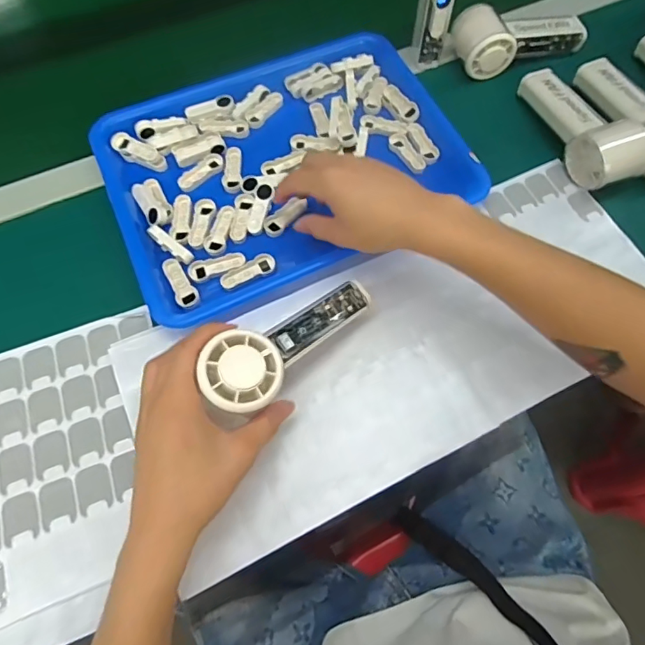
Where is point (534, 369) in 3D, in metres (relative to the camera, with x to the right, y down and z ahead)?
(0.179, 0.038, 0.416)

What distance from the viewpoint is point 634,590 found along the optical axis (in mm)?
1005

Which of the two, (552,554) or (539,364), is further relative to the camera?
(552,554)

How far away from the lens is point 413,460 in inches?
15.48

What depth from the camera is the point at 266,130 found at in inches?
20.12

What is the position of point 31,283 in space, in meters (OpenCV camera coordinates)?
(-0.367, -0.052, 0.642)

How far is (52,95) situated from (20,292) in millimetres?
618

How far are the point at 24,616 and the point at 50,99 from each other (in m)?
1.022

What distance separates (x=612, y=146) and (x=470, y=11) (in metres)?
0.224

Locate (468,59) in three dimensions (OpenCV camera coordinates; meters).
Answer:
(0.160, -0.288, 0.510)

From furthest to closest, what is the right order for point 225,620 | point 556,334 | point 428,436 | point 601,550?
point 601,550 → point 225,620 → point 428,436 → point 556,334

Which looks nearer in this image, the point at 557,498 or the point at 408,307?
the point at 408,307

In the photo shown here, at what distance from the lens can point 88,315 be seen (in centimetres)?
68.6

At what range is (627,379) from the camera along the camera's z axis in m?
0.324

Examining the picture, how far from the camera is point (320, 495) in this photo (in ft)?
1.282

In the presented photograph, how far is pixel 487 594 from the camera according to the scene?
1.576ft

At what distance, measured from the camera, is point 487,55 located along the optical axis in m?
0.503

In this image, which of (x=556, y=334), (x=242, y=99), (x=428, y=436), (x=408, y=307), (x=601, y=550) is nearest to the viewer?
(x=556, y=334)

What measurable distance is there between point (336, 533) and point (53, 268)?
2.082 feet

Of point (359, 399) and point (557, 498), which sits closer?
point (359, 399)

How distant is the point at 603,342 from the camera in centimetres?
32.0

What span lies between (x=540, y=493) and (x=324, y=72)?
1.691ft

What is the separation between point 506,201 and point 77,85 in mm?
928
